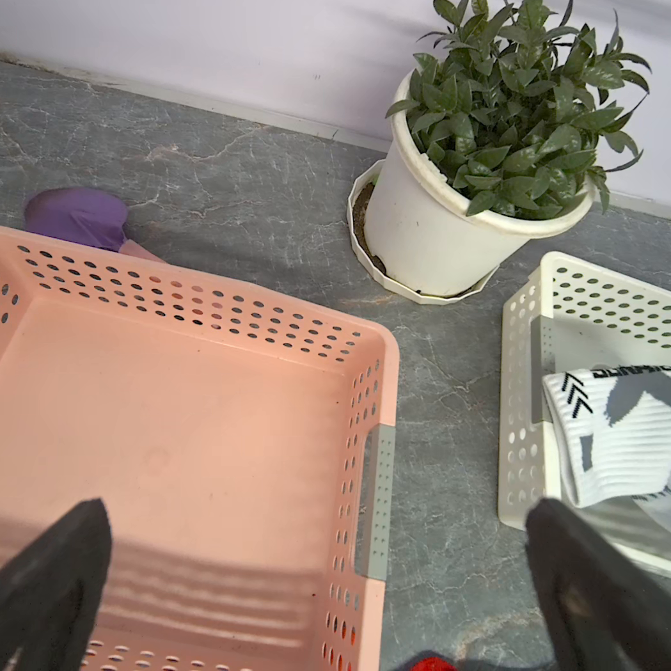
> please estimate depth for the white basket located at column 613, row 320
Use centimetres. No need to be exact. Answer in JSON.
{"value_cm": 43}
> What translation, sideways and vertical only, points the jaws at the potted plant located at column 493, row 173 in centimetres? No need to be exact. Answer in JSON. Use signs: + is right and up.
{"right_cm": 13, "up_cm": 2}
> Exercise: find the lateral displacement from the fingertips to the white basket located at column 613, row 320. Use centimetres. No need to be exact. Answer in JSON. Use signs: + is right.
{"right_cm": 30}
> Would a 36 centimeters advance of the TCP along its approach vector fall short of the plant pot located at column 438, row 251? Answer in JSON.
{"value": false}
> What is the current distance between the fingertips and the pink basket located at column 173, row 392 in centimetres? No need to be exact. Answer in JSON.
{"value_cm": 27}
